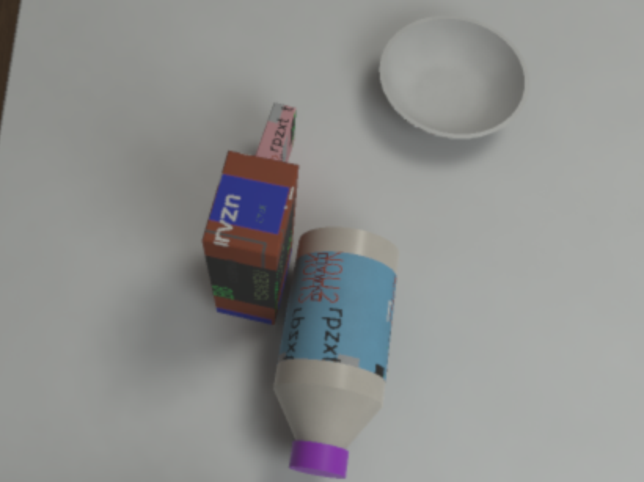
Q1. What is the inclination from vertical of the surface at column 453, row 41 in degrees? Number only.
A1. 41

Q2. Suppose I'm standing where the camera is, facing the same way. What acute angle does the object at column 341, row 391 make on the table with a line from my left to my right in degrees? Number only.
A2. 82

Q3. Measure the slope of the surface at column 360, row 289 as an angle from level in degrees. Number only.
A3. 16

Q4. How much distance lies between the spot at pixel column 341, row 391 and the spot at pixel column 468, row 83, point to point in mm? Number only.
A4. 253

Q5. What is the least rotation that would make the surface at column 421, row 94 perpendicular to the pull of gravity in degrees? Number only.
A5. 0

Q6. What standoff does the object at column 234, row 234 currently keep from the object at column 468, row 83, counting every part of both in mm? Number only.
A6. 110

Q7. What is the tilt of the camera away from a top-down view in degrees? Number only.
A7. 23

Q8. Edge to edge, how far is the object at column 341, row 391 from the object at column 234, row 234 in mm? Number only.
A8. 4

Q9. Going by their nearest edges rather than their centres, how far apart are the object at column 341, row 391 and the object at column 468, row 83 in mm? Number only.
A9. 90

